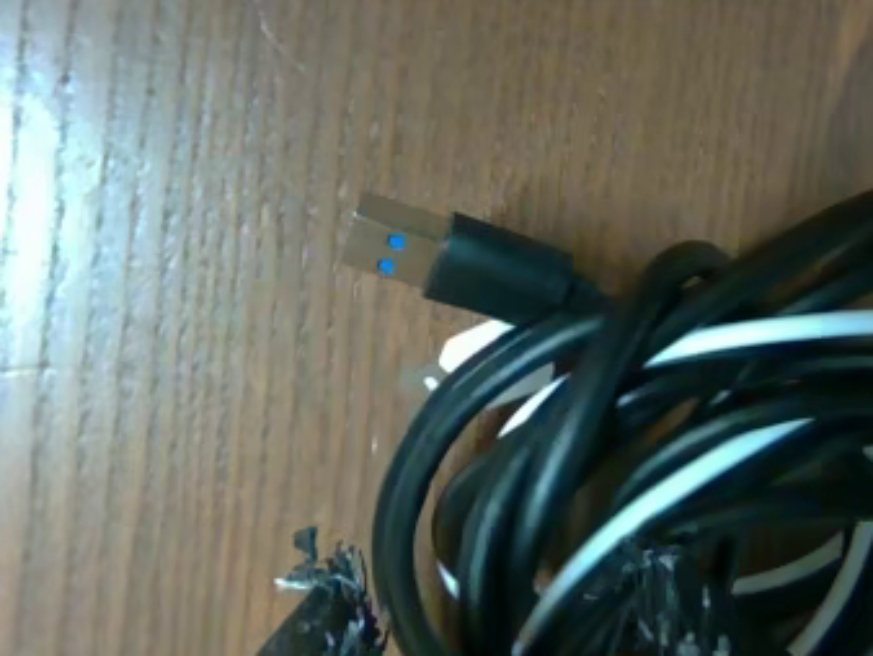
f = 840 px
The black USB plug @ (486, 269) — how wide is it in reality? Use a full sentence. Width-wise, the black USB plug @ (486, 269) comes in at 1.4 centimetres.
For this image, determine the depth of the black USB plug @ (486, 269). Use a full sentence. Along the camera's viewing axis, the black USB plug @ (486, 269) is 13.3 centimetres out.
